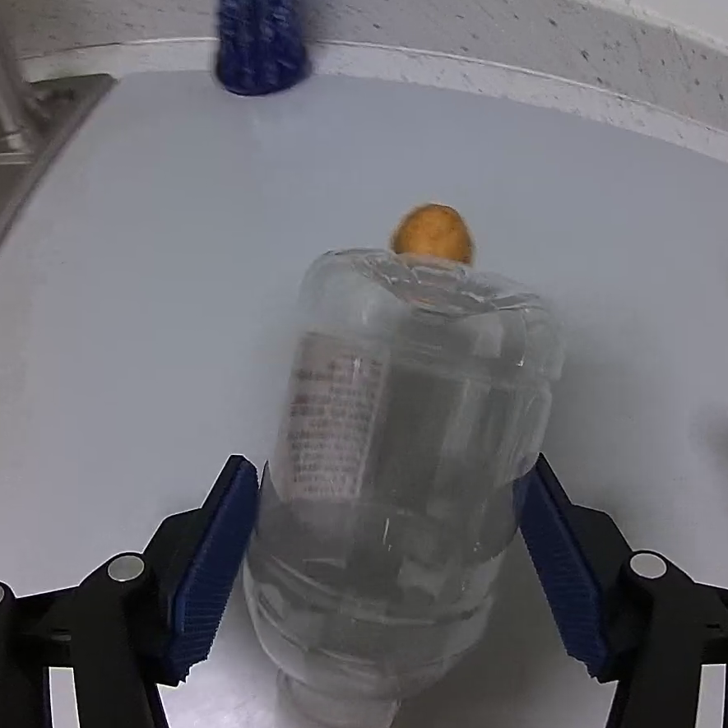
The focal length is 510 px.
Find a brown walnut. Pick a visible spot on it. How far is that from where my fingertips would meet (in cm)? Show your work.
Where the fingertips would meet: at (387, 472), depth ≈ 13.1 cm
Brown walnut: at (433, 234), depth ≈ 19.0 cm
Ahead = object depth - fingertip depth = 19.0 - 13.1 = 5.9 cm
Right of the fingertips ≈ 1.7 cm
Down from the fingertips ≈ -7.6 cm
Straight-line distance = √(ahead² + right² + down²) = √(5.9² + 1.7² + (-7.6)²) = 9.8 cm
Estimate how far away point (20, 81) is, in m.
0.213
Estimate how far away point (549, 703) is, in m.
0.126
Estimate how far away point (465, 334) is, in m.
0.097
